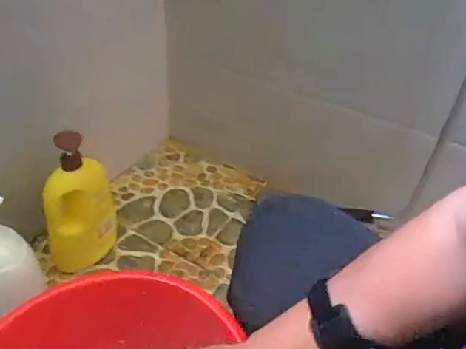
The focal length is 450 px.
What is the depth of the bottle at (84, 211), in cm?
81.8
